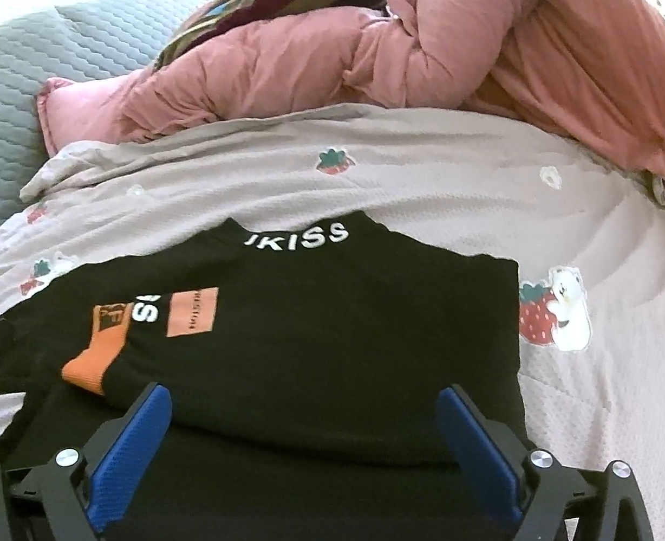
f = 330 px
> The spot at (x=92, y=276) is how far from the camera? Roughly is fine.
12 inches.
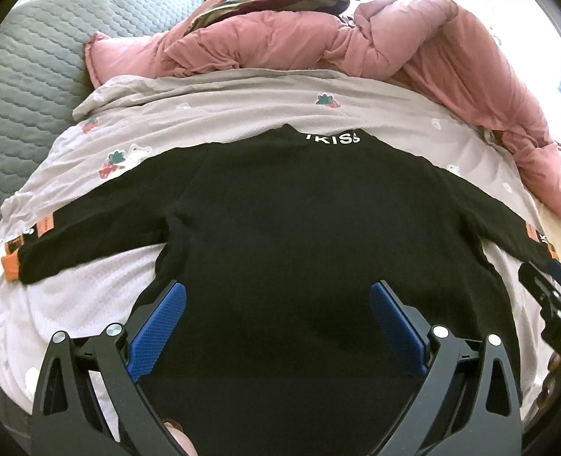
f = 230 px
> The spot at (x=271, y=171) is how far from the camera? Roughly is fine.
11 inches.
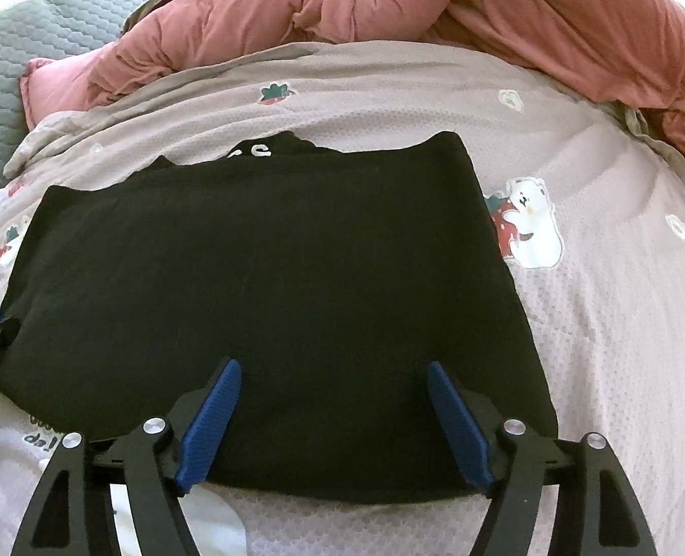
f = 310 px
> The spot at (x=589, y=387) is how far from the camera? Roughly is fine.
4 inches.
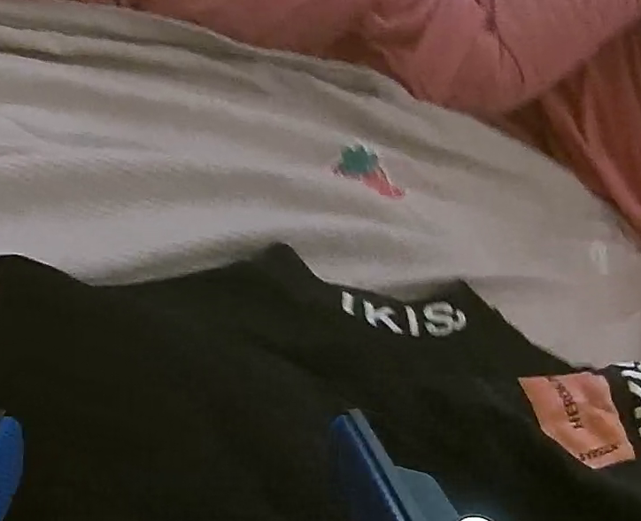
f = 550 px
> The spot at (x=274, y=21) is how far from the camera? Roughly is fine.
18 inches.
